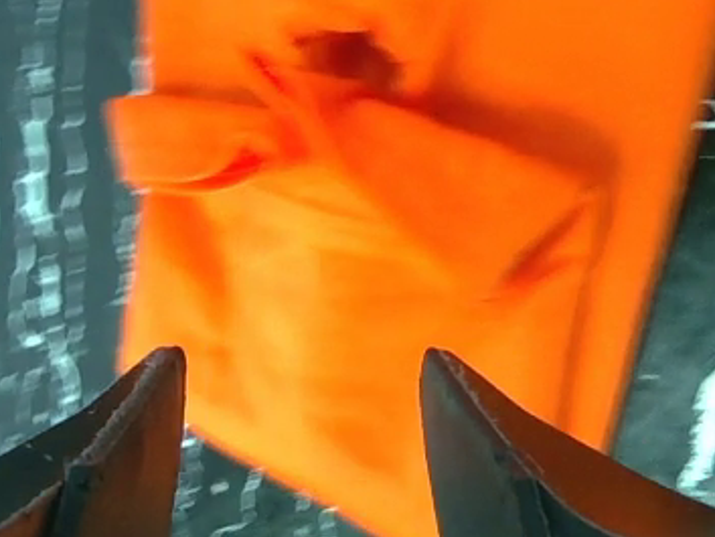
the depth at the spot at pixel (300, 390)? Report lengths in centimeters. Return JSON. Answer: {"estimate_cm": 29.5}
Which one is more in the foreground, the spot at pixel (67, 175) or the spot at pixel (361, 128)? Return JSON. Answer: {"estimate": "spot at pixel (361, 128)"}
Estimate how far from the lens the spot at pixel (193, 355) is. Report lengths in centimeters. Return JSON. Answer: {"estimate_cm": 34.1}
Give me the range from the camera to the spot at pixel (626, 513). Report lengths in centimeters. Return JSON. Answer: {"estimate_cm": 7.6}
